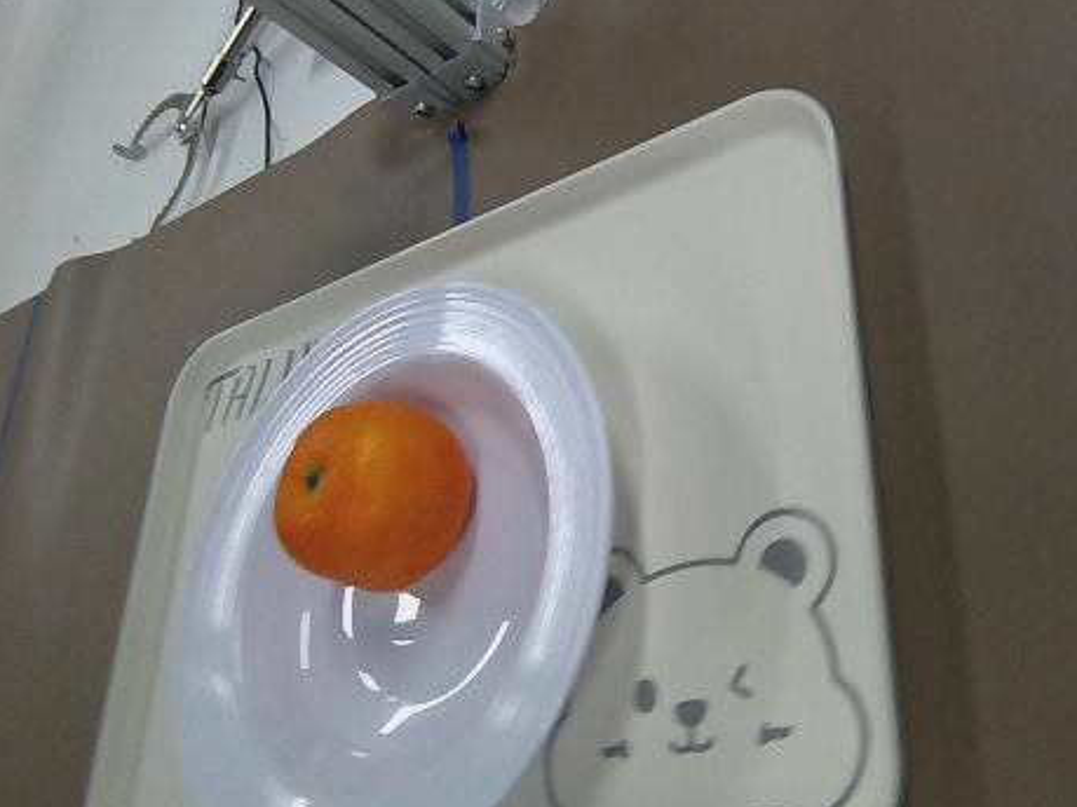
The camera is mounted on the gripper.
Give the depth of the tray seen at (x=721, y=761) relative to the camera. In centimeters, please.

32.8 cm.

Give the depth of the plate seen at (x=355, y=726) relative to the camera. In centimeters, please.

42.4 cm.

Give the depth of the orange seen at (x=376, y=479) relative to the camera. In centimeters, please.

38.9 cm.

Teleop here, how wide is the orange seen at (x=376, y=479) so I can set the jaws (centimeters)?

7.0 cm.

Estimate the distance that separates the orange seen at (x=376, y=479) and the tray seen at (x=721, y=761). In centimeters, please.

15.6 cm.

